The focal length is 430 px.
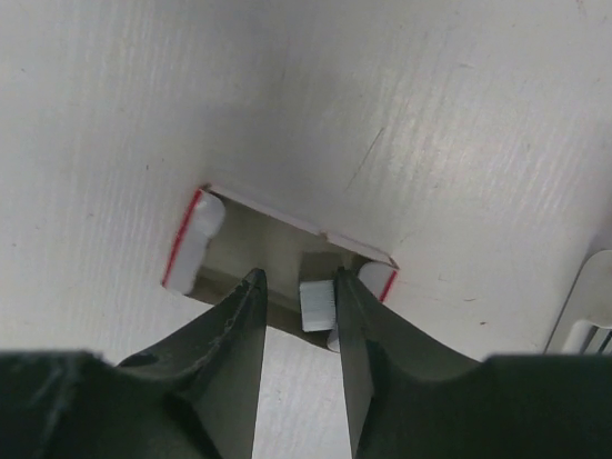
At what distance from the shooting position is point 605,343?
5.73 inches

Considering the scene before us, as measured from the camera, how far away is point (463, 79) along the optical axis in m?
0.13

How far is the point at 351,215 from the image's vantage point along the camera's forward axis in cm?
14.6

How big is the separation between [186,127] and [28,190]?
0.193 ft

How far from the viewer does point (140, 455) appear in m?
0.04

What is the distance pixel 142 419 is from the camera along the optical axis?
45mm

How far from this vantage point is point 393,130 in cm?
13.6

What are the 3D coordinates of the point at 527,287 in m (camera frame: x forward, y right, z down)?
(0.157, 0.080, 0.021)

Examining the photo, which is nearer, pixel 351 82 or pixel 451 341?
pixel 351 82

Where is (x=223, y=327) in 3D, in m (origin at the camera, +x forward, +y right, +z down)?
(0.093, -0.018, 0.021)

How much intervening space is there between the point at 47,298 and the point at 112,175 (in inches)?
2.22

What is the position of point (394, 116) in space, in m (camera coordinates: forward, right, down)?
(0.135, 0.028, -0.035)

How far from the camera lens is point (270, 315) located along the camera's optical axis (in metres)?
0.16

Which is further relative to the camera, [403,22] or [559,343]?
[559,343]

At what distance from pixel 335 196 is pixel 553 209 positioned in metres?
0.07

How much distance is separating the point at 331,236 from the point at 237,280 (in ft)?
0.12

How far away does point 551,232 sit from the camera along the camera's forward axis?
0.15 metres

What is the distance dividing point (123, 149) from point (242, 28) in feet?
0.18

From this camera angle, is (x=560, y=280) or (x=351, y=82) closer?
(x=351, y=82)

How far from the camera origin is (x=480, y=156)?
13.9 centimetres

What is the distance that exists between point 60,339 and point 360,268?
117mm

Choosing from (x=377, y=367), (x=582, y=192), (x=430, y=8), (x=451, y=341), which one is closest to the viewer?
(x=377, y=367)

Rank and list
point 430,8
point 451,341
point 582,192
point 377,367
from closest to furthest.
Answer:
point 377,367, point 430,8, point 582,192, point 451,341
